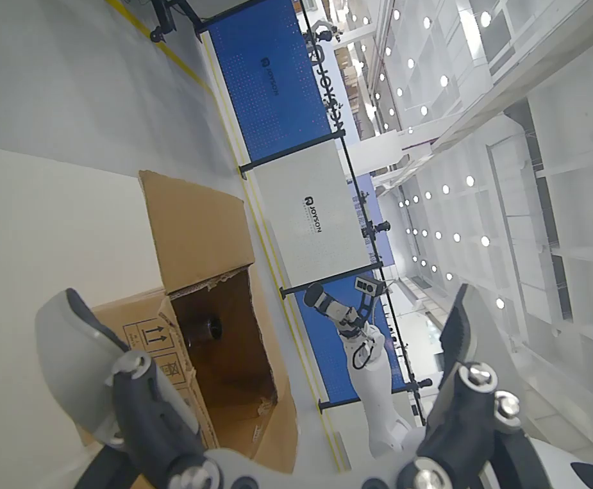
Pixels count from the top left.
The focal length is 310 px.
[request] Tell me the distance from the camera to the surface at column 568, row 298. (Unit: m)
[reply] 4.64 meters.
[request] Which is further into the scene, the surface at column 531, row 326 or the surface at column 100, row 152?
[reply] The surface at column 531, row 326.
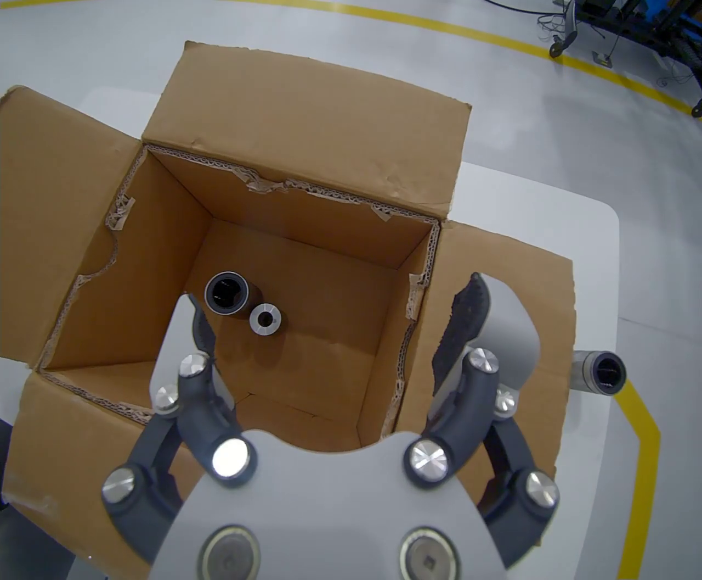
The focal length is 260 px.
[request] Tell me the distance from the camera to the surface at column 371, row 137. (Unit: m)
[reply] 0.24 meters.
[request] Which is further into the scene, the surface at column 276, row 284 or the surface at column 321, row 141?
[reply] The surface at column 276, row 284.
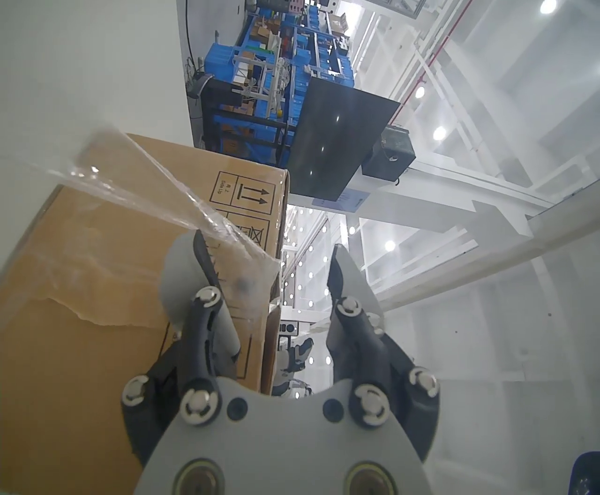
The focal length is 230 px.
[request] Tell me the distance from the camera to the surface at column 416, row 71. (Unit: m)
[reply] 4.36 meters.
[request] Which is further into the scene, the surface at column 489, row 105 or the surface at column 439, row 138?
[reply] The surface at column 439, row 138.
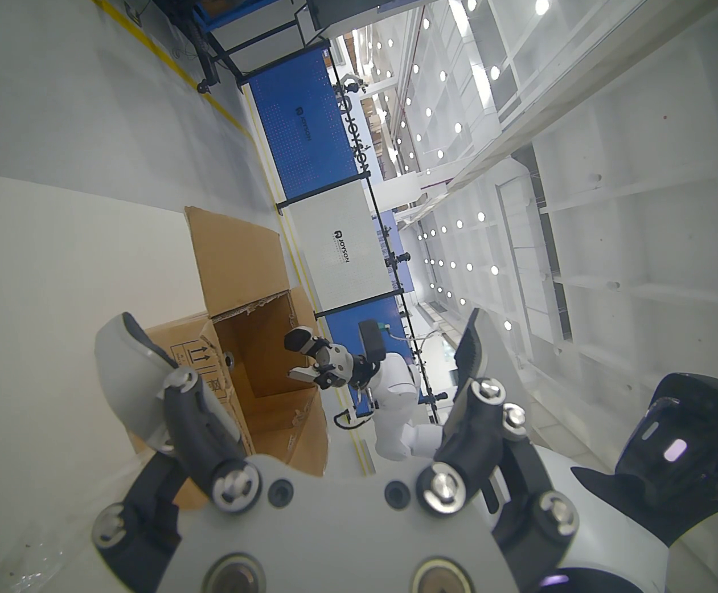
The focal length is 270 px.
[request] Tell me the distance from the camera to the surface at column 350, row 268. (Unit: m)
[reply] 3.26 meters.
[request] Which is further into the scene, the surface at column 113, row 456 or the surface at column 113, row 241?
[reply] The surface at column 113, row 241.
